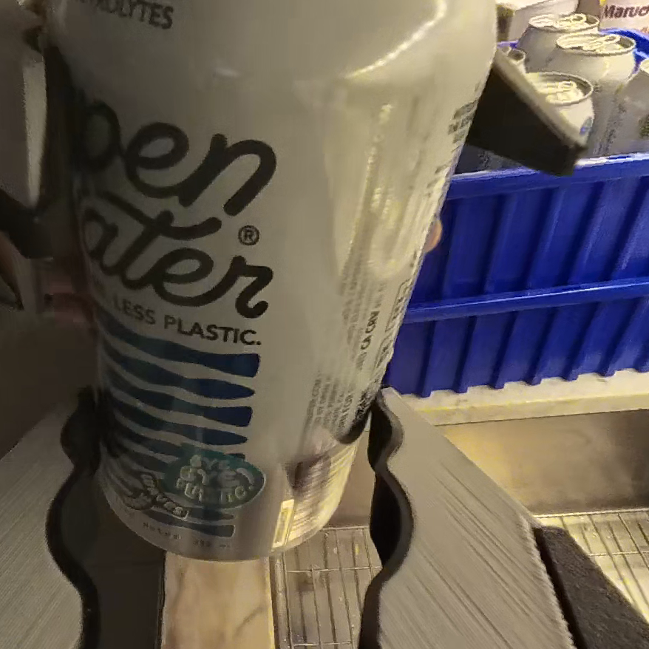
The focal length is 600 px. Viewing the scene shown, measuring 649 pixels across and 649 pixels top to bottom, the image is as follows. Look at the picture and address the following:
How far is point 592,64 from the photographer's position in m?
0.521

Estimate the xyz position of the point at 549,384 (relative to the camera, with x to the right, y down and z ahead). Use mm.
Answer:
(189, 62, 551)

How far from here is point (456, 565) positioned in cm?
8.3

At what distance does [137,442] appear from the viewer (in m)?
0.109

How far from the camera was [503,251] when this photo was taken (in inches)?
18.11

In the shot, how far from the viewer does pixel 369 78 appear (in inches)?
3.10

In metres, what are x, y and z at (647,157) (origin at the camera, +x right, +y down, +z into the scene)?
(0.193, -0.092, 0.434)

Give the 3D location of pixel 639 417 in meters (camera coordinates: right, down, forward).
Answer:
(0.270, 0.092, 0.564)

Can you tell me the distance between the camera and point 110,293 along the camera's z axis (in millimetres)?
95

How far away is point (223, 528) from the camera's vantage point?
11.5 cm

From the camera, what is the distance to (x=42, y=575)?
72mm

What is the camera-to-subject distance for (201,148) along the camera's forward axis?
0.259ft
